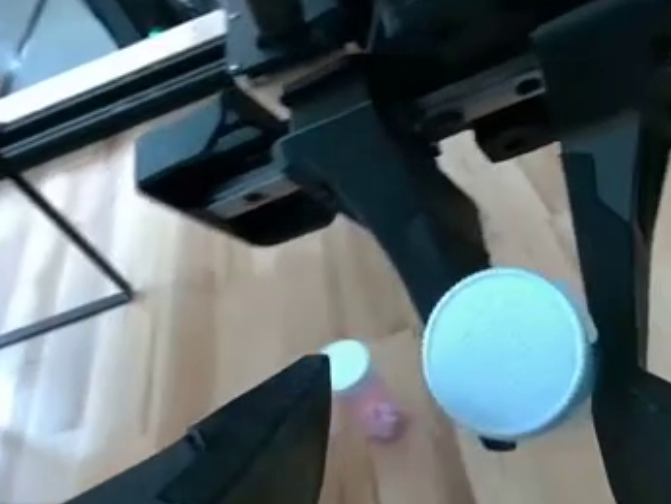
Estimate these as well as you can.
if the gripper shifts left, is it moving away from the pink bottle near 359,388? no
What direction should the gripper shift laterally to get farther from the white cap near 346,351? right
Will moving the gripper forward by 10 centimeters undershoot the pink bottle at the fingertips? yes
To steer the gripper toward the pink bottle, which vertical direction in the image is correct? down
